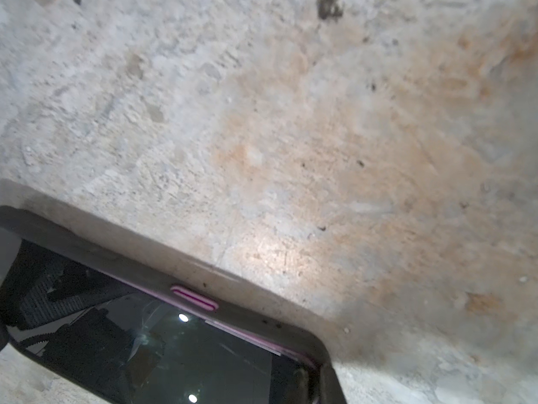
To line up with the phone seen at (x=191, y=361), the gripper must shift left.
